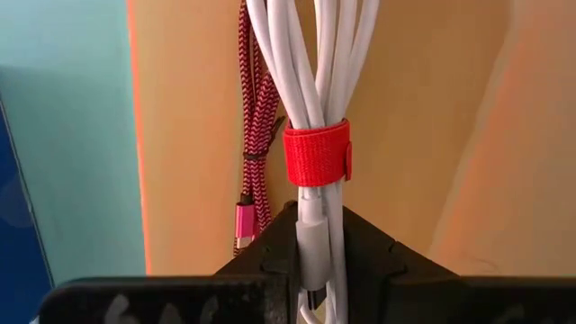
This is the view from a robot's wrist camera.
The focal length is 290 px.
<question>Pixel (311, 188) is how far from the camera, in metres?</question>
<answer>0.080 m.</answer>
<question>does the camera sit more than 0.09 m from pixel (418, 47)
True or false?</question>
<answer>True.</answer>
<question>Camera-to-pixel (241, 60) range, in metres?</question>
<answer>0.139 m.</answer>
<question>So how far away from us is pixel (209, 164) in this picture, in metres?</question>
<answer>0.167 m.</answer>
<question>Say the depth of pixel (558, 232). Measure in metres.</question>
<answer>0.148 m.</answer>
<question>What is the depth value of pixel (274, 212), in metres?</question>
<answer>0.164 m.</answer>
